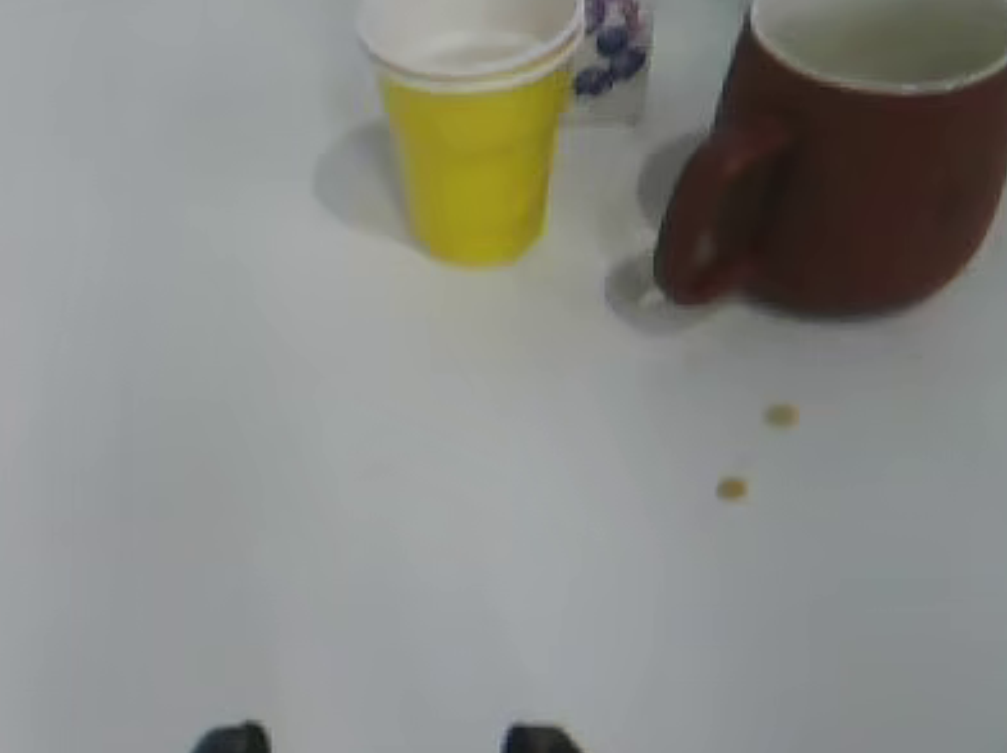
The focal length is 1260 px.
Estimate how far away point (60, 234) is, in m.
0.480
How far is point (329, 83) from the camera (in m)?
0.530
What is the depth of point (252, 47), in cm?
55.5
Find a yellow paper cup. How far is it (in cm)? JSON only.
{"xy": [470, 34], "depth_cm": 43.3}
